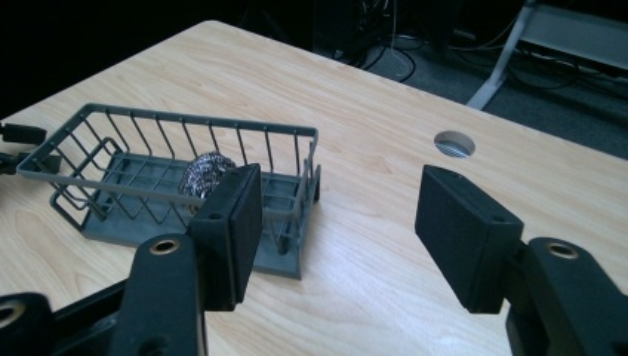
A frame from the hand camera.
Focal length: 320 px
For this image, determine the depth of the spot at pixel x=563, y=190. 0.351 m
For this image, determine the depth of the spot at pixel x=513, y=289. 0.070 m
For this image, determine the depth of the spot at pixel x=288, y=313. 0.274 m
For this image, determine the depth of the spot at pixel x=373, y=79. 0.503 m
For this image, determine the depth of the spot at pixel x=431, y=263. 0.299 m
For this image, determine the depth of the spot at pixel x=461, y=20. 1.871 m
